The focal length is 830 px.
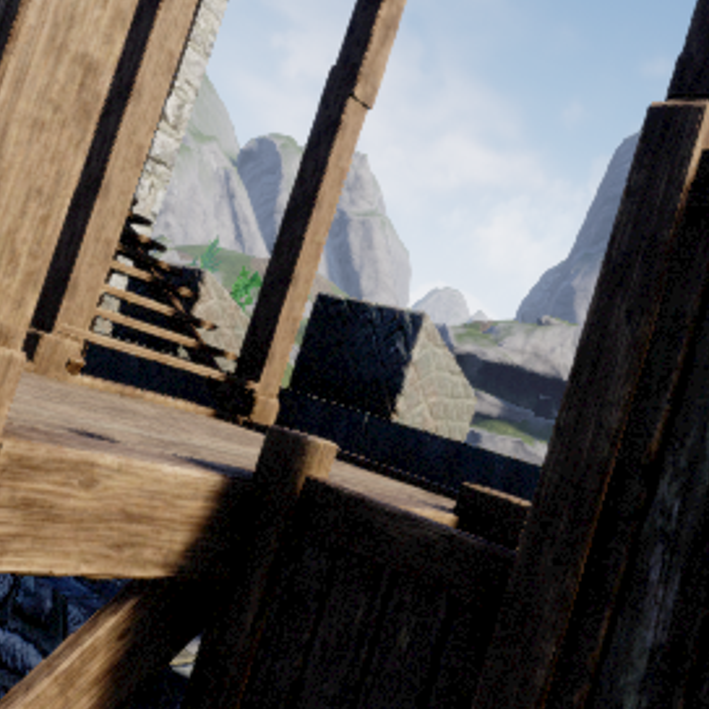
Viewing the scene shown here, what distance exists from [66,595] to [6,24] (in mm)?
2263

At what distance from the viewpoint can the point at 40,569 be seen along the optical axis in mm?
2100

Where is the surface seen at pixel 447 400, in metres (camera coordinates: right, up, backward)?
(0.87, -0.43, -7.71)

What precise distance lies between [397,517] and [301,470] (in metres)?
0.37

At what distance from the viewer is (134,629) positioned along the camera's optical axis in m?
2.46

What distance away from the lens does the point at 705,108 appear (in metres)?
2.04

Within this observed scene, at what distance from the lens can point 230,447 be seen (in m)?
4.19

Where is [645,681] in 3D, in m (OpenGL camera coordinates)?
(0.66, -0.74, -1.84)

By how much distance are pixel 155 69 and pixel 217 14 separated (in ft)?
32.0

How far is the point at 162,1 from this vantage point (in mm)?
5455

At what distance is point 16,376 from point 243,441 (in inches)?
114

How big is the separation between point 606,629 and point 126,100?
463cm

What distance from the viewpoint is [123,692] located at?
2476 millimetres

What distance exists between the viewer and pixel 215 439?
14.4 feet

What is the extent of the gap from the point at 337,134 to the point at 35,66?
511 cm

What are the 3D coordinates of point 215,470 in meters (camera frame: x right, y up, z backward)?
(-0.42, -0.36, -2.56)

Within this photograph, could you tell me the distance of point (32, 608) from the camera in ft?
11.0

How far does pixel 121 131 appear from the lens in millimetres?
5403
